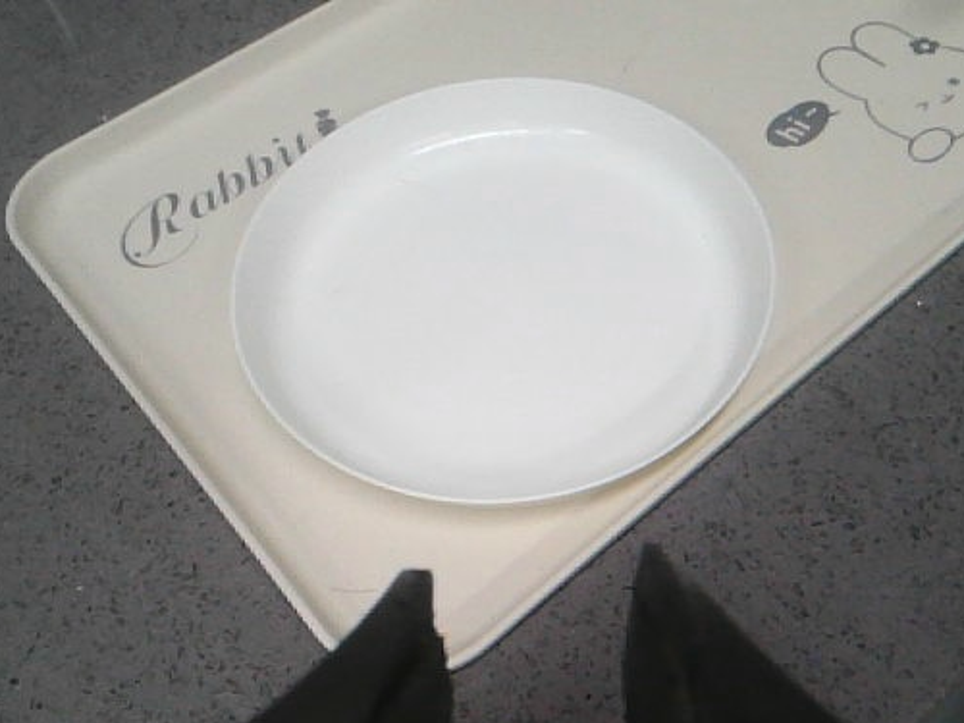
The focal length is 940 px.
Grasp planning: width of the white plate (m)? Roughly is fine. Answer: 0.18
